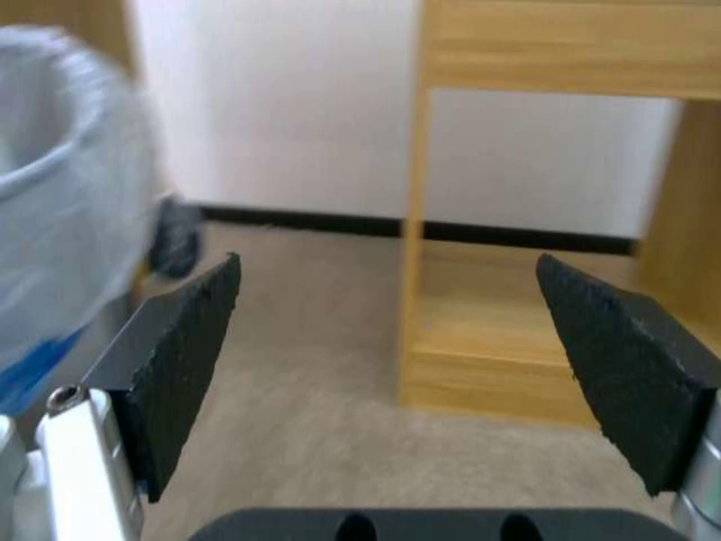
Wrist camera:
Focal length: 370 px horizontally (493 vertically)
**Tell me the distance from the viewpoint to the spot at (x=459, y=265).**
79.6 cm.

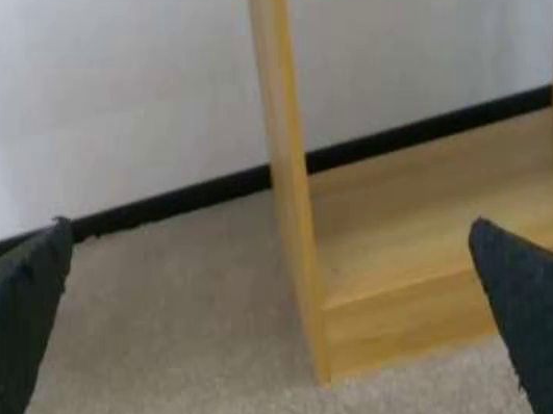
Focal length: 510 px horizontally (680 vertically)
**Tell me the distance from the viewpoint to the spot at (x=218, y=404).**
67.6 cm.

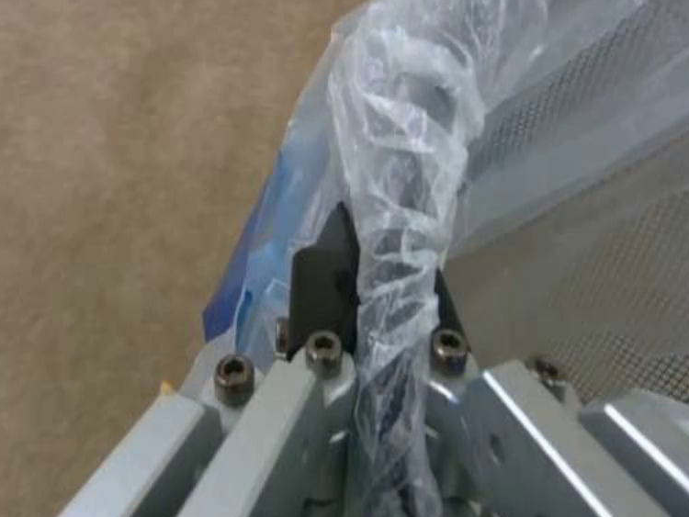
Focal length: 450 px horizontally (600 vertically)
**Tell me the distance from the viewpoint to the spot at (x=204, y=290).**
42.1 cm.

